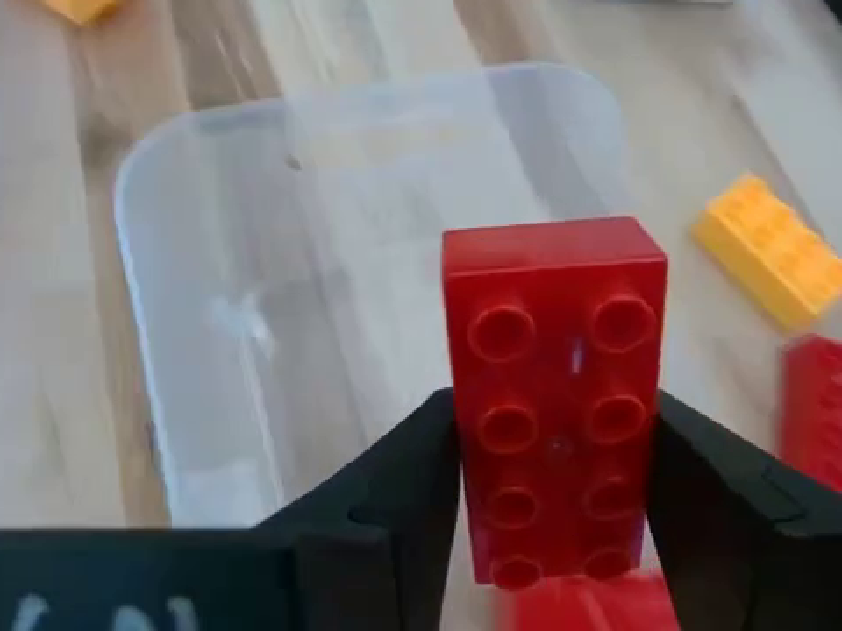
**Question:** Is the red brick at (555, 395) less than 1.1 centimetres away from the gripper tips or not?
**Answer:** No.

